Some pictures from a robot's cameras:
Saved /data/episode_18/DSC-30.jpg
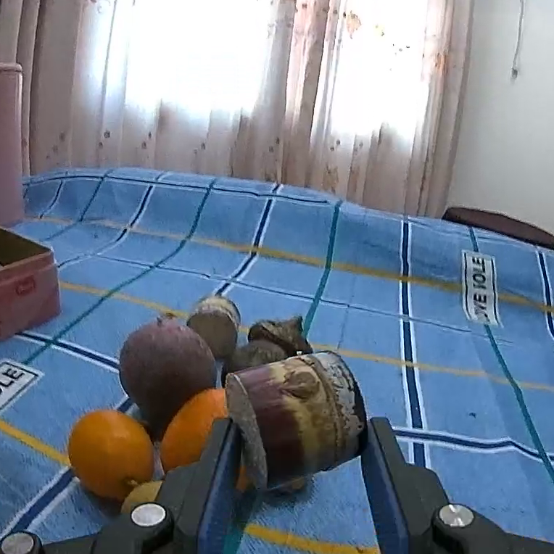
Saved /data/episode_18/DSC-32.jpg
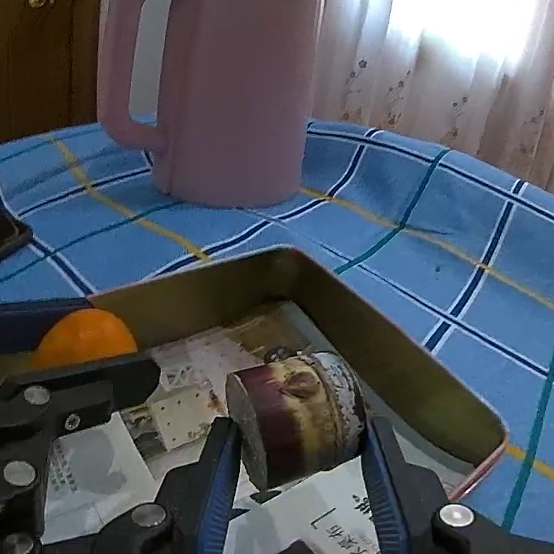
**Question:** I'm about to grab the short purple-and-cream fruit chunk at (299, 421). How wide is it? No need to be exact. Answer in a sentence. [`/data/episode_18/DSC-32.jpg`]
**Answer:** Side to side, the width of the short purple-and-cream fruit chunk at (299, 421) is about 0.03 meters.

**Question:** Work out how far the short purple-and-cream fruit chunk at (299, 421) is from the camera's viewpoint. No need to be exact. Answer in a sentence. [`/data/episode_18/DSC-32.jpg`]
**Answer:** The z-distance from the camera to the short purple-and-cream fruit chunk at (299, 421) is 0.11 meters.

